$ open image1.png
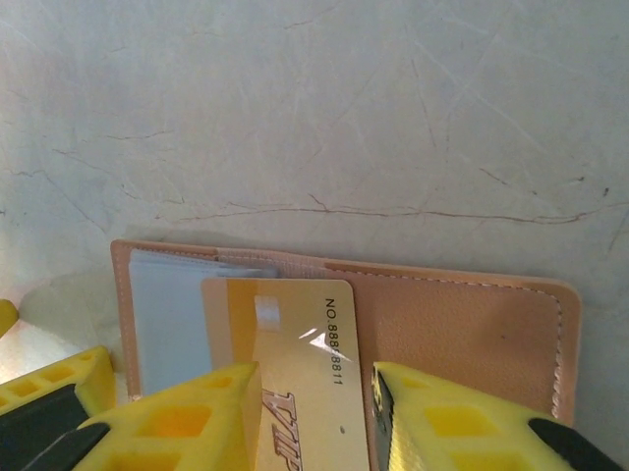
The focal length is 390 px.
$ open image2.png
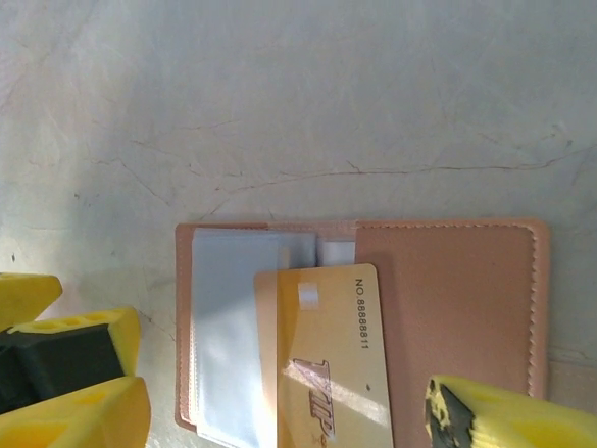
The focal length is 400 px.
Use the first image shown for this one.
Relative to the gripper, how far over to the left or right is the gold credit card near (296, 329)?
left: 0.6 cm
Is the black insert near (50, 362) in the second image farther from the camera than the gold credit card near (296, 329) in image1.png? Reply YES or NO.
YES
